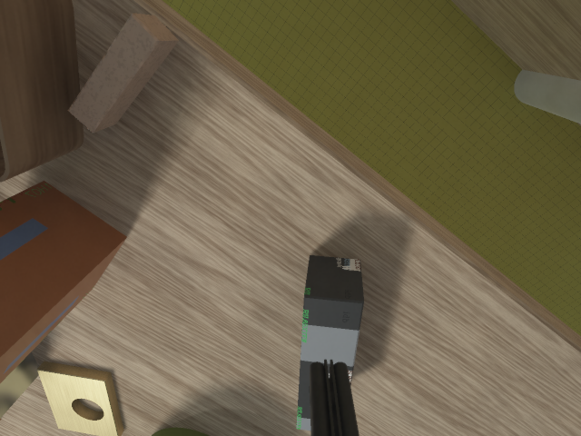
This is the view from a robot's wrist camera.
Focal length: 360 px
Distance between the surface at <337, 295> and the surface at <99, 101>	14.0 cm
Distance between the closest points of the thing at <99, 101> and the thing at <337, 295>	12.2 cm
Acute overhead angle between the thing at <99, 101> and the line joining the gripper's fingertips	44 degrees
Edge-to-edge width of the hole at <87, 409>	2.7 cm
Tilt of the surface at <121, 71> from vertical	90 degrees
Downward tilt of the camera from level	62 degrees
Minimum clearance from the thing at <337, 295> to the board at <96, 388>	15.0 cm
